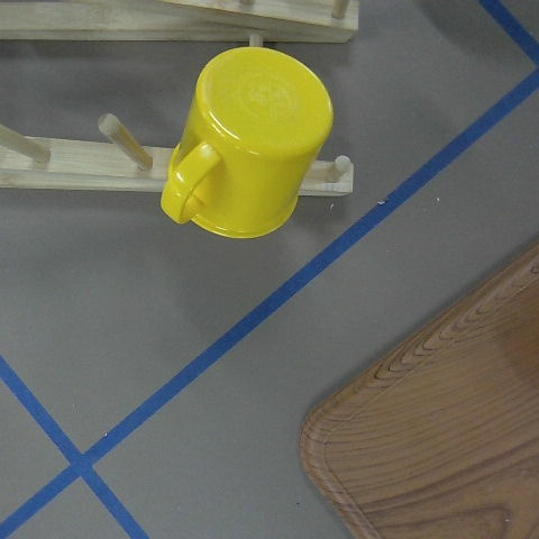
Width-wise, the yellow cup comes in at 6.1cm.
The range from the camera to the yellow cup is 23.3cm.
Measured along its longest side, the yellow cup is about 9.4cm.
